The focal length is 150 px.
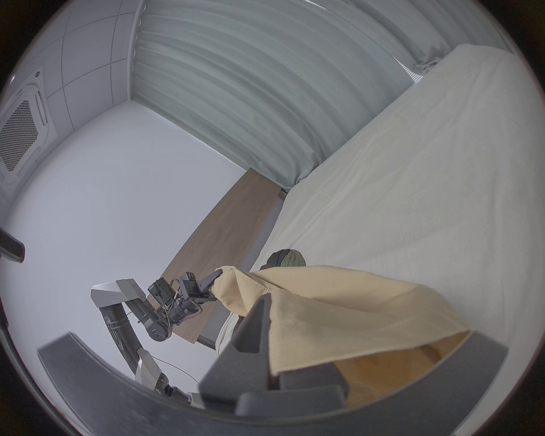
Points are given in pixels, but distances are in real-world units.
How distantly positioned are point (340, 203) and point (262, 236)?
77.2cm

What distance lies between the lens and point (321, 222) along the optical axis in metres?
0.600

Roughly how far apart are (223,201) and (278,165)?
0.609 metres

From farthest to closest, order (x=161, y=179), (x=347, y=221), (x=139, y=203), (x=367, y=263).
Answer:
(x=161, y=179) → (x=139, y=203) → (x=347, y=221) → (x=367, y=263)

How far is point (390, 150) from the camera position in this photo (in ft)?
1.413

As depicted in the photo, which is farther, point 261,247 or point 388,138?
point 261,247

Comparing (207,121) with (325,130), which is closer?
(325,130)

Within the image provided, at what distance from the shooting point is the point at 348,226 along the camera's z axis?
1.442 ft

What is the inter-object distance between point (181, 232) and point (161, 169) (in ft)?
2.076

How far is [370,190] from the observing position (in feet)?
1.431

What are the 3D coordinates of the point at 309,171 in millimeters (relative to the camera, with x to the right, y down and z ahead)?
(332, -414, 1250)

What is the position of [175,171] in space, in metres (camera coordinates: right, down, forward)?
(-0.869, -0.419, 1.143)

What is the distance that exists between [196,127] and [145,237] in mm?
1156

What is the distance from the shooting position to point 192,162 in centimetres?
125.9

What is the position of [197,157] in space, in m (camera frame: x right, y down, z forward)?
(-0.742, -0.611, 1.312)

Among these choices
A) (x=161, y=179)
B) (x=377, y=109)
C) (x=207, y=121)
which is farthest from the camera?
(x=207, y=121)

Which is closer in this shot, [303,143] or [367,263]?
[367,263]

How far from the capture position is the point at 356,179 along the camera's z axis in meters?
0.545

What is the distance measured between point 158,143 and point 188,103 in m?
0.502

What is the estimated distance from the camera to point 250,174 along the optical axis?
1417 millimetres

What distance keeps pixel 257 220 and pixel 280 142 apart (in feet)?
2.279

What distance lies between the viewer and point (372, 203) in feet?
1.290

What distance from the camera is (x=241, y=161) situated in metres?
1.416
